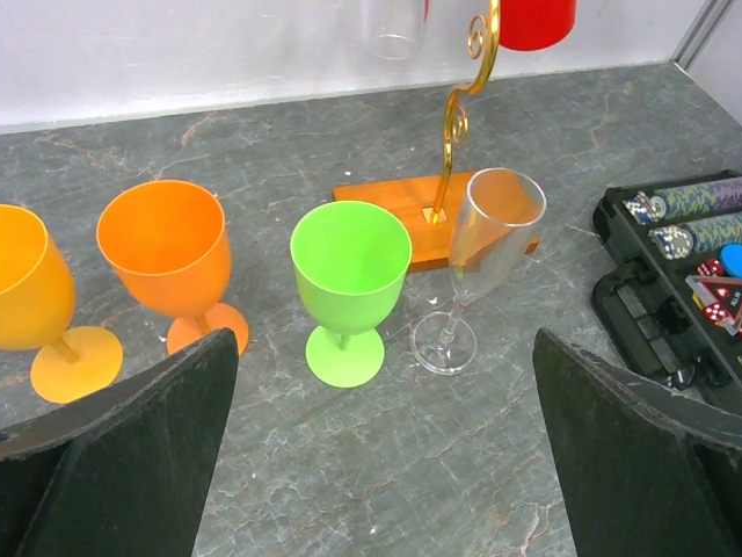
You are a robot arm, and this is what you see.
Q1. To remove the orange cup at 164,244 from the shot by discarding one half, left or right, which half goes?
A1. Left

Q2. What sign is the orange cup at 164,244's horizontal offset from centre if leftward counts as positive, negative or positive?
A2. Positive

